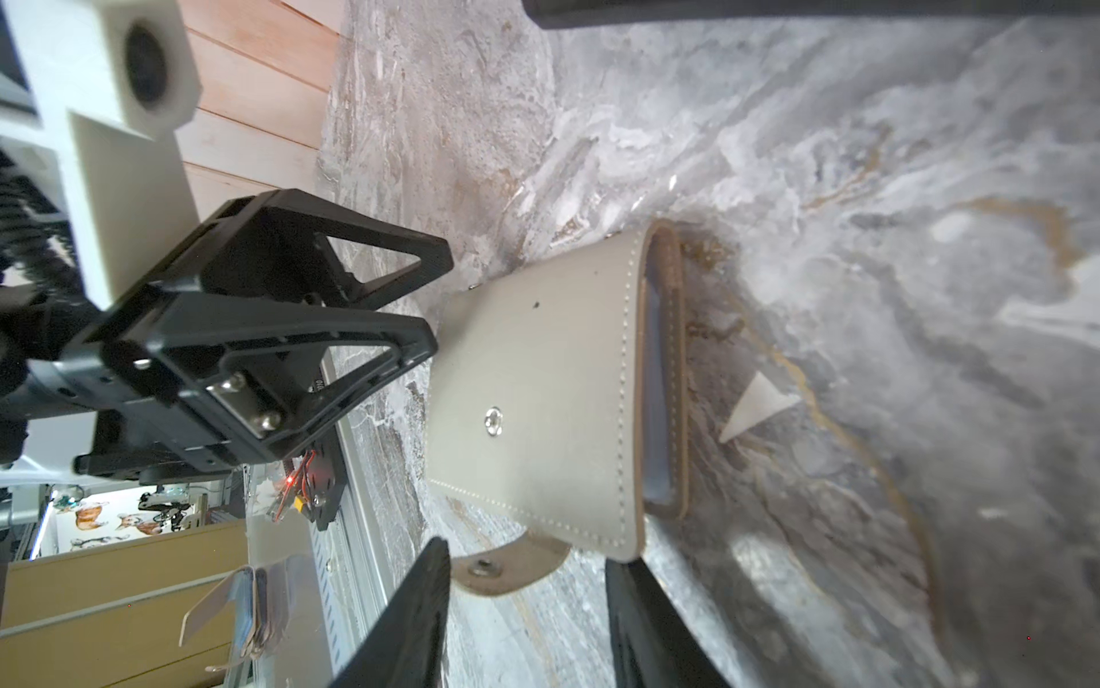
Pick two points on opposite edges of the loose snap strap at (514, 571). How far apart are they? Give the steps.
True span ≈ 1.3 cm
Edges: (504, 544), (521, 589)
Span in pixels = √((521 − 504)² + (589 − 544)²) = 48 px
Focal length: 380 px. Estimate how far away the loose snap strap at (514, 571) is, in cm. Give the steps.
Distance from the camera = focal length × true span / span in pixels = 380 × 1.3 / 48 = 10.3 cm
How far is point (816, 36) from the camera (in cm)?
8.6
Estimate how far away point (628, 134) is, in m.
0.124
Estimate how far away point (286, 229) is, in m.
0.170
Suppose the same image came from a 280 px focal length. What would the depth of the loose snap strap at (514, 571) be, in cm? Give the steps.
Distance from the camera = focal length × true span / span in pixels = 280 × 1.3 / 48 = 7.6 cm
